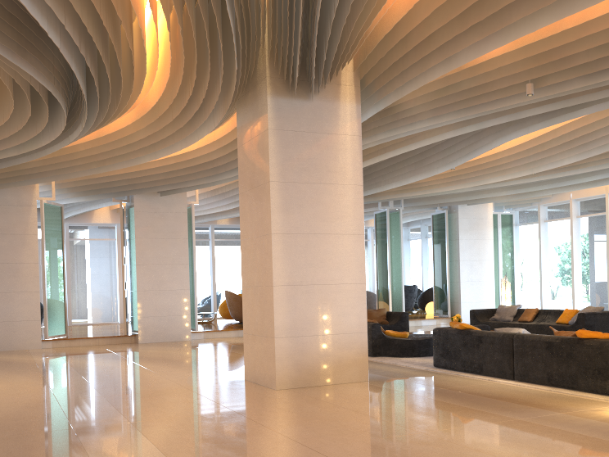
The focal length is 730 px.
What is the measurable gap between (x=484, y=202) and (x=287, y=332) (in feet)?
43.9

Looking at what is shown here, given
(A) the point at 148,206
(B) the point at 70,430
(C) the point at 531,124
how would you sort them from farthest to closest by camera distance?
1. (A) the point at 148,206
2. (C) the point at 531,124
3. (B) the point at 70,430

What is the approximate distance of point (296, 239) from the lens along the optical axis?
8.90m

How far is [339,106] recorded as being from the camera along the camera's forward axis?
9.27 meters

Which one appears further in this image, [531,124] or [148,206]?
[148,206]

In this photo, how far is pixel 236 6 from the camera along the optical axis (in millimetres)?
6578

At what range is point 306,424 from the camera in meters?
6.37

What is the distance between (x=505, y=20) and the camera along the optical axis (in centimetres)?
677

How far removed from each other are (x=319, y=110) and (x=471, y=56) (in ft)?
7.46

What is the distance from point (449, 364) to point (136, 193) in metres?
10.1

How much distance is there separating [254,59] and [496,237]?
15.3m

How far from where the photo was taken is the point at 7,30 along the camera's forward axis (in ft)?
24.0

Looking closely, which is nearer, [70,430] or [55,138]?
[70,430]

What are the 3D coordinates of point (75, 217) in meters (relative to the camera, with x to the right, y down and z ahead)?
(-7.28, -0.31, 24.18)

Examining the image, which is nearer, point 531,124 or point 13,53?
point 13,53

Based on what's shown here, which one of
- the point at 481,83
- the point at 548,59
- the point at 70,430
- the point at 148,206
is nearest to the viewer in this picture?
the point at 70,430

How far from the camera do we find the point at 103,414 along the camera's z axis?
739cm

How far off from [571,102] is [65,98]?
6.42 m

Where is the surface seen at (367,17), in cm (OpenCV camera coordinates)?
(62, -205, 728)

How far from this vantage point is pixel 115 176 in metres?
17.0

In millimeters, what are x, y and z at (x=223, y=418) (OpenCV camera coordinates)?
(-778, 1807, 6897)

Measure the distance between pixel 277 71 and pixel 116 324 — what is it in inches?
653

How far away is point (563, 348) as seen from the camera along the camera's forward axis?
7677 mm
